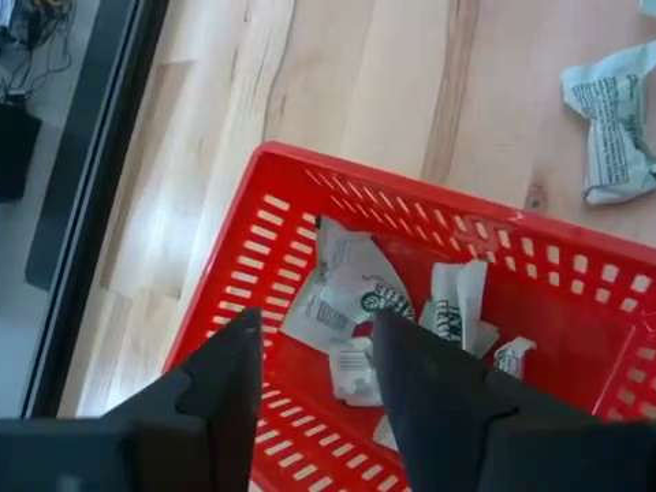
If I want the jaws centered on the pale green-and-white packet at (x=604, y=84) vertically in the wrist view, how far up or down do I go?
5.8 centimetres up
If I want the jaws centered on the red basket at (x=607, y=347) vertically in the wrist view, how far up or down do I go?
2.4 centimetres down
Tell me the sideways offset of the red basket relative to the end effector.
9.8 centimetres right
Would a move to the left bring the gripper in line with the pale green-and-white packet at (x=604, y=84)? Write 1 for yes and 0 for no.
0
